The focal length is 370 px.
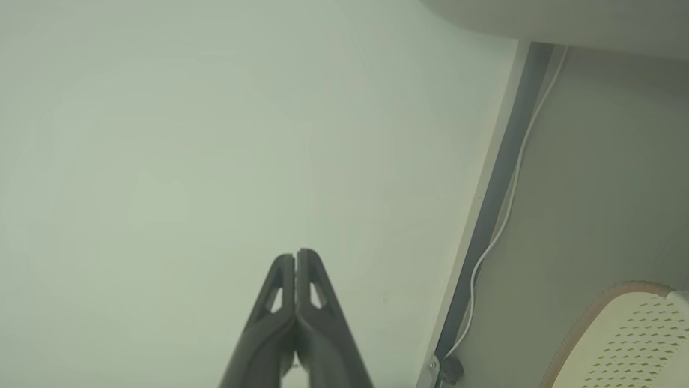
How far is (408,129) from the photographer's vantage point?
0.728m

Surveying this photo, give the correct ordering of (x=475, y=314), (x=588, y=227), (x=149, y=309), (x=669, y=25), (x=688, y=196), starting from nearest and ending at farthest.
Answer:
(x=669, y=25)
(x=688, y=196)
(x=588, y=227)
(x=149, y=309)
(x=475, y=314)

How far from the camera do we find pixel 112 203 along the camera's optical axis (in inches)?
25.03

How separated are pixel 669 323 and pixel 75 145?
871 millimetres

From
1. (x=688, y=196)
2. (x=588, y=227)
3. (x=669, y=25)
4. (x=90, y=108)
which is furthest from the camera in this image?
(x=588, y=227)

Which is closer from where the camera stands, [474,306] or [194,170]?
[194,170]

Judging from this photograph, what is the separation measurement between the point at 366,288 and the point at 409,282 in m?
0.105

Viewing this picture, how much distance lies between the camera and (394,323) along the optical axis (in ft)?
3.110

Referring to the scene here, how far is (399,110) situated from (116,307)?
716mm

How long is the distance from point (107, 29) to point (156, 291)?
19.87 inches

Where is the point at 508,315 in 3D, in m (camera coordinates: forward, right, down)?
(0.807, 0.342, 0.258)

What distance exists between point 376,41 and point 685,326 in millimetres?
564

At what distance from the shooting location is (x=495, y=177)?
2.660 ft

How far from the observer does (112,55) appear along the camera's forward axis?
1.789ft

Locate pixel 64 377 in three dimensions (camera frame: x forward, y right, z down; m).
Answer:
(0.771, -0.682, 0.446)

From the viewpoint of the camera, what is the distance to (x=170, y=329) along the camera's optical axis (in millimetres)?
786

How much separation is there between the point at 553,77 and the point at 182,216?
72.3 centimetres

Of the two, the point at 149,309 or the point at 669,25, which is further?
the point at 149,309

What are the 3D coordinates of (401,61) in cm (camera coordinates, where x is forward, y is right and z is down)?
(67.2, 9.2, -22.6)

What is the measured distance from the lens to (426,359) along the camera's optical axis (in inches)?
40.19

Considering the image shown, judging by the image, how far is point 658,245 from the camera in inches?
20.52

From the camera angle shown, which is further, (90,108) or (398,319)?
(398,319)

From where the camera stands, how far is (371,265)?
0.847 meters
